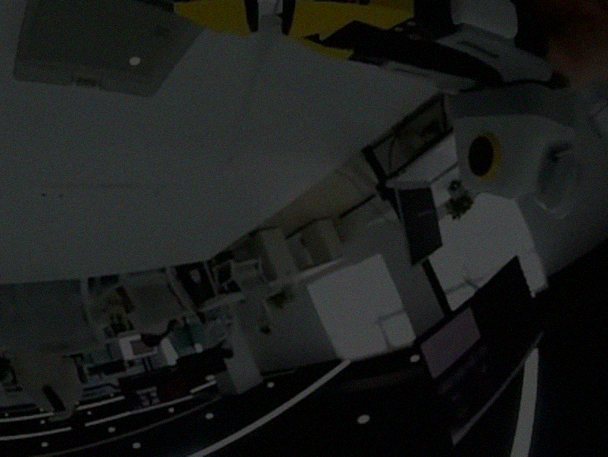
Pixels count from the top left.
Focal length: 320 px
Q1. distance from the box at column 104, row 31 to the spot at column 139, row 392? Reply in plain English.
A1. The distance separating the box at column 104, row 31 and the spot at column 139, row 392 is roughly 2.76m.

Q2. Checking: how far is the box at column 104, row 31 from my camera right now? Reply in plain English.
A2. From where the picture was taken, the box at column 104, row 31 is about 0.20m away.

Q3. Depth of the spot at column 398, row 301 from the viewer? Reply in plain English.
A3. The spot at column 398, row 301 sits 5.07m from the camera.

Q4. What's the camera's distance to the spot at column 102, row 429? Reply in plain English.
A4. The spot at column 102, row 429 is at a depth of 4.17m.

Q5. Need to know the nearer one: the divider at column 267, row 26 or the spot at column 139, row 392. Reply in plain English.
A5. Between the divider at column 267, row 26 and the spot at column 139, row 392, the one closer to the camera is the divider at column 267, row 26.

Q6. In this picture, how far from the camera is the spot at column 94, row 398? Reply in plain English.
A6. The distance between the lens and the spot at column 94, row 398 is 4.66m.

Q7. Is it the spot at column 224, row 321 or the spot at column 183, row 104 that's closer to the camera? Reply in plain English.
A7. Between the spot at column 224, row 321 and the spot at column 183, row 104, the lens is nearest to the spot at column 183, row 104.

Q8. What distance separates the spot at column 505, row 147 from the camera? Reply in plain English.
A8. The spot at column 505, row 147 has a depth from the camera of 0.14m.

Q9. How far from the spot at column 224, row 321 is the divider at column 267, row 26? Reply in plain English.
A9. The Euclidean distance from the divider at column 267, row 26 to the spot at column 224, row 321 measures 4.21m.

